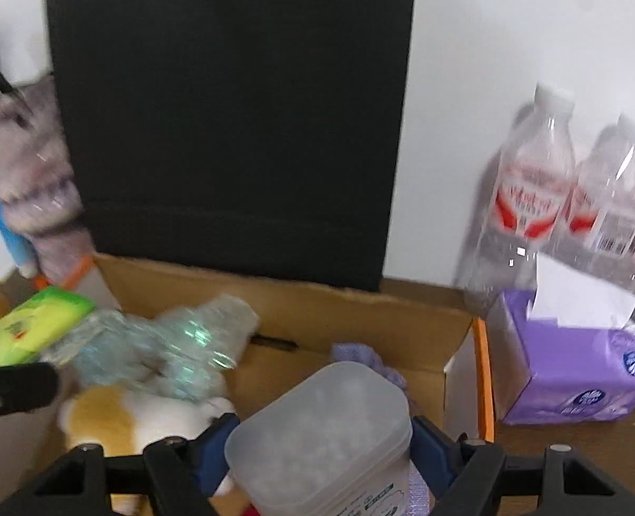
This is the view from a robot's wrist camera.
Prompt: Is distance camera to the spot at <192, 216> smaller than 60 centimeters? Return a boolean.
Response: true

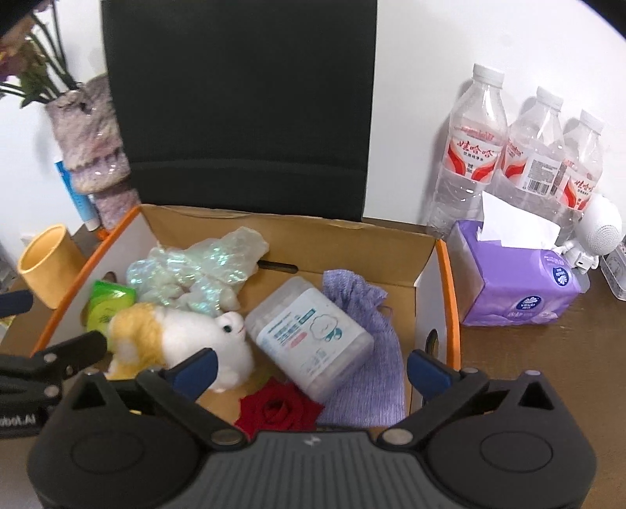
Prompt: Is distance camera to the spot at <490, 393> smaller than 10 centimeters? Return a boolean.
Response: true

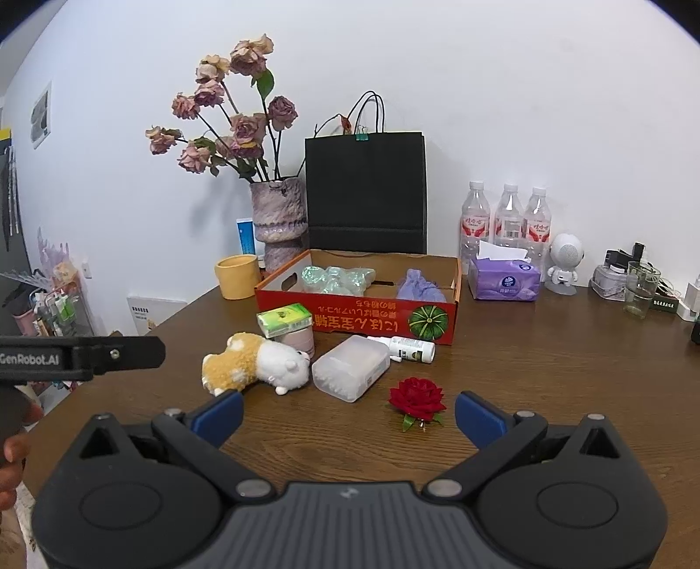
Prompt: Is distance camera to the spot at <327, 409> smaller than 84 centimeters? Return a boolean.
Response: true

